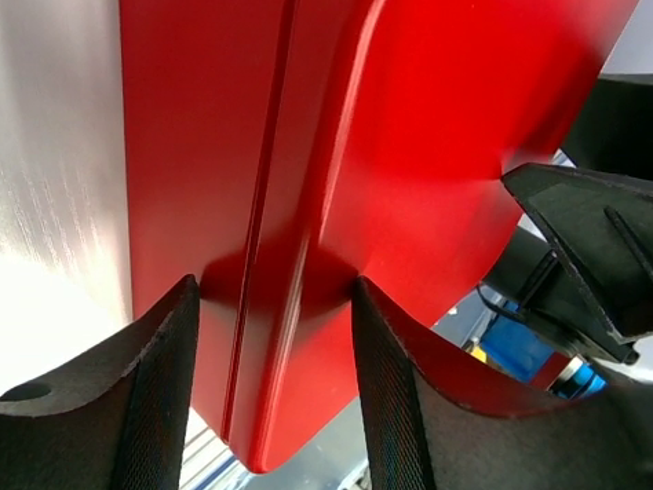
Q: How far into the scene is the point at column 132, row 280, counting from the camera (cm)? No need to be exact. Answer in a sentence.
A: The depth of the point at column 132, row 280 is 18 centimetres.
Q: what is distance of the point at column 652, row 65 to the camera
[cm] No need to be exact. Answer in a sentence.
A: The depth of the point at column 652, row 65 is 64 centimetres.
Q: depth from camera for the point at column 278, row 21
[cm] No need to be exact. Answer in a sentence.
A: The range from the camera to the point at column 278, row 21 is 9 centimetres.
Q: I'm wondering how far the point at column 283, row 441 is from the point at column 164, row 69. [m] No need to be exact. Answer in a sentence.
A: The Euclidean distance from the point at column 164, row 69 to the point at column 283, row 441 measures 0.12 metres.
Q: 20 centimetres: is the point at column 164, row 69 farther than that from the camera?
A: No
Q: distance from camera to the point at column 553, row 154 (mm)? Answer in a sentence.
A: Relative to the camera, the point at column 553, row 154 sits at a depth of 253 millimetres.
